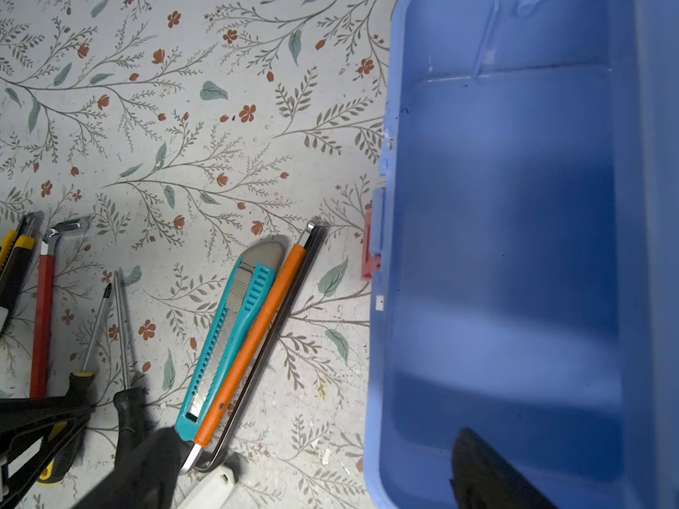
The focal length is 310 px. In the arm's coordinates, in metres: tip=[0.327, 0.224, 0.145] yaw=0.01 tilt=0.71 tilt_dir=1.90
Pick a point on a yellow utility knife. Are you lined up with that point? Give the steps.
Yellow utility knife: pixel (3, 267)
Where the gripper would land if lowered vertically: (360, 384)
Error right in the image ≈ -0.359 m
Error up in the image ≈ 0.097 m
Image right, in the arm's axes = (cos(yaw), sin(yaw)) = (cos(0.01), sin(0.01)) = (1.000, 0.010)
Image up, in the arm's axes = (-sin(yaw), cos(yaw)) = (-0.010, 1.000)
Move = error right × image right + error up × image up = -0.359 × (1.000, 0.010) + 0.097 × (-0.010, 1.000) = (-0.360, 0.093) m
Goal = tip + move = (0.327, 0.224) + (-0.360, 0.093) = (-0.033, 0.317) m
Distance to move = √((-0.360)² + 0.093²) = 0.372 m
Lined up (within 0.02 m)? 0.372 ≥ 0.02, so no
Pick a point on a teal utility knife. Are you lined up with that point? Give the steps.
Teal utility knife: pixel (224, 330)
Where the gripper would land if lowered vertically: (360, 384)
Error right in the image ≈ -0.105 m
Error up in the image ≈ 0.037 m
Image right, in the arm's axes = (cos(yaw), sin(yaw)) = (cos(0.01), sin(0.01)) = (1.000, 0.010)
Image up, in the arm's axes = (-sin(yaw), cos(yaw)) = (-0.010, 1.000)
Move = error right × image right + error up × image up = -0.105 × (1.000, 0.010) + 0.037 × (-0.010, 1.000) = (-0.105, 0.036) m
Goal = tip + move = (0.327, 0.224) + (-0.105, 0.036) = (0.222, 0.260) m
Distance to move = √((-0.105)² + 0.036²) = 0.111 m
Lined up (within 0.02 m)? 0.111 ≥ 0.02, so no
